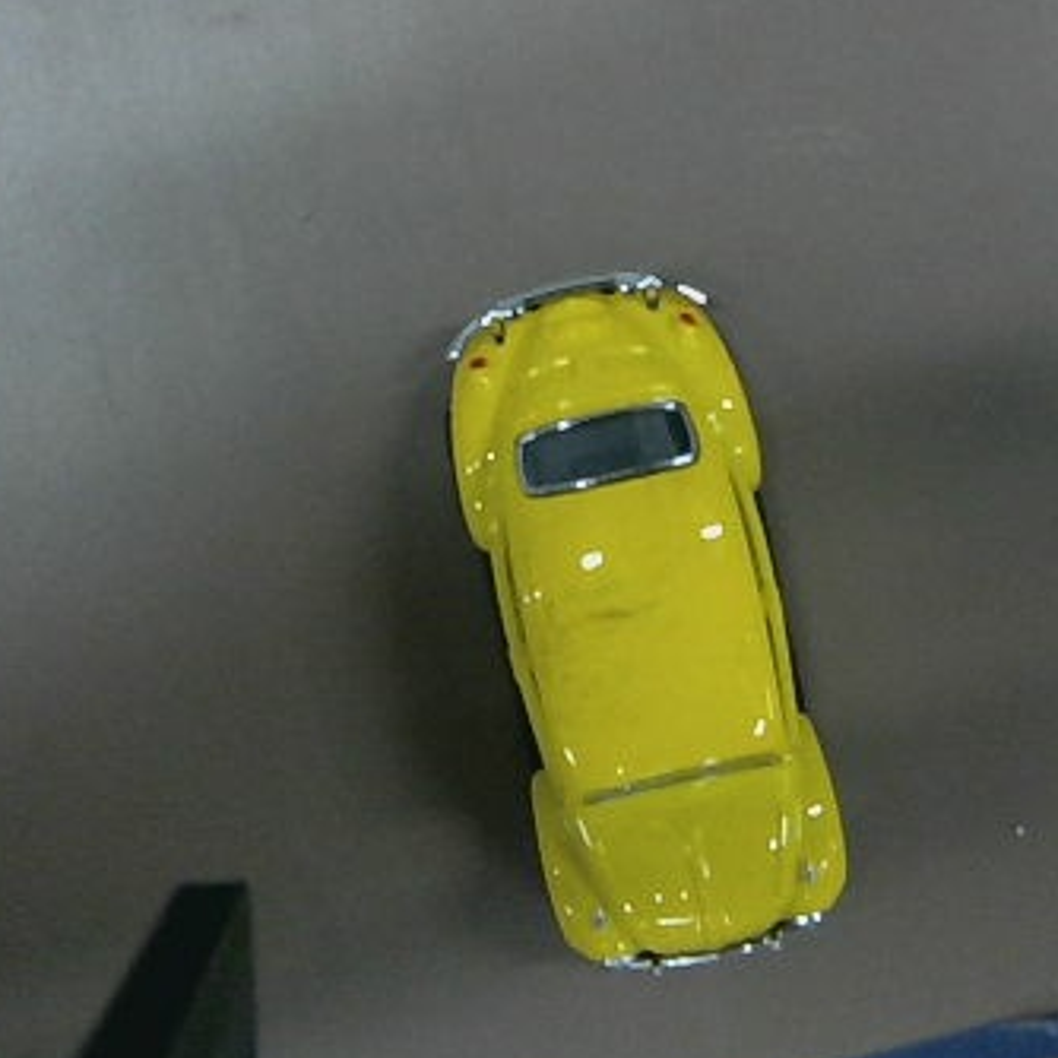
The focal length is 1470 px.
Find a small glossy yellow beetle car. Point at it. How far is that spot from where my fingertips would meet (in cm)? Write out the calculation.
Where the fingertips would meet: pixel (686, 922), depth ≈ 16.0 cm
Small glossy yellow beetle car: pixel (603, 422), depth ≈ 21.4 cm
Forward = object depth − fingertip depth = 21.4 − 16.0 = 5.4 cm
Right of the fingertips ≈ -0.8 cm
Down from the fingertips ≈ -5.3 cm
Straight-line distance = √(forward² + right² + down²) = √(5.4² + (-0.8)² + (-5.3)²) = 7.6 cm
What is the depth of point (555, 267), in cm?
24.0
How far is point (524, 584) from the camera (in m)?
0.21
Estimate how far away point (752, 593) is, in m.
0.21
